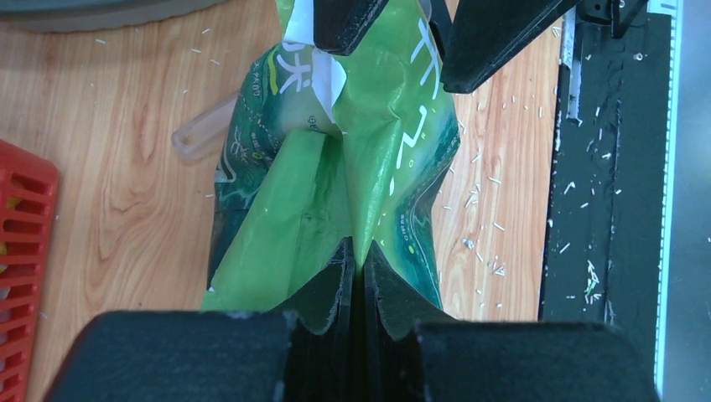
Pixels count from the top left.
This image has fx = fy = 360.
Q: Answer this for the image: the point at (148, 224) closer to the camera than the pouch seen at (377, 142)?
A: Nope
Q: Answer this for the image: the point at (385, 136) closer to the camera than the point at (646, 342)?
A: Yep
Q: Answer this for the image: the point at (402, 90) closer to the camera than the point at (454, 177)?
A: Yep
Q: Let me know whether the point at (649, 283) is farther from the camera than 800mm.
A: Nope
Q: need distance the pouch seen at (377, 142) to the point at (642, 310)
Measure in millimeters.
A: 361mm
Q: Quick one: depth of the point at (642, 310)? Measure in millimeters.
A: 341mm
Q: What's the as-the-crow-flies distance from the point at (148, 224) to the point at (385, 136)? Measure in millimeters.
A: 247mm
